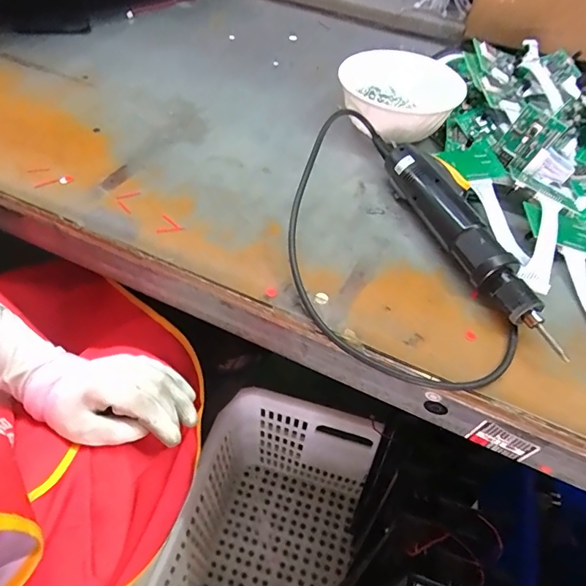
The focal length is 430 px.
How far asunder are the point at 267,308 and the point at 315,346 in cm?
5.1

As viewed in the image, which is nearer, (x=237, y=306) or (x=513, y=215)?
(x=237, y=306)

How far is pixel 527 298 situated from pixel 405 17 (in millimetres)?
726

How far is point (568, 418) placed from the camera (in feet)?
0.985

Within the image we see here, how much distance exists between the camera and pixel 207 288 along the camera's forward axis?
366mm

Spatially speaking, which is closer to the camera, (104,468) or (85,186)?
(104,468)

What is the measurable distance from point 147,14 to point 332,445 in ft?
2.691

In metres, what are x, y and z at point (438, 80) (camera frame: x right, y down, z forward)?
(0.175, -0.254, 0.513)

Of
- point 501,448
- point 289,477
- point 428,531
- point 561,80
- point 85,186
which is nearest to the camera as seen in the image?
point 501,448

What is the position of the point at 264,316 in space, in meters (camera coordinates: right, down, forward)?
(-0.024, 0.019, 0.357)

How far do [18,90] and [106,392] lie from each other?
40.3 centimetres

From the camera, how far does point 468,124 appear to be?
492mm

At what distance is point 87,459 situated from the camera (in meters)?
0.371

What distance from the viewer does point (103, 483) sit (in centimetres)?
36.4

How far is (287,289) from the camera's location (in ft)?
1.176

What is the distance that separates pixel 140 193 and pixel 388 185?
0.832ft

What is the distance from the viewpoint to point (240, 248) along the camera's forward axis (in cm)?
38.4

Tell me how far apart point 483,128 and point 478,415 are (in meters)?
0.338

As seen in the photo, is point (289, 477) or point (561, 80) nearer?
point (561, 80)

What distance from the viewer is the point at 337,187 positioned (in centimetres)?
45.2

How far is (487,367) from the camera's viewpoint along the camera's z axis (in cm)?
31.9

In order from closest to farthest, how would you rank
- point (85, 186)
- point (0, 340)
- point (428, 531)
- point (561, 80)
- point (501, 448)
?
point (501, 448) < point (0, 340) < point (85, 186) < point (428, 531) < point (561, 80)

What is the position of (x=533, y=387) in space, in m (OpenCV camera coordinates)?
(0.176, 0.069, 0.313)
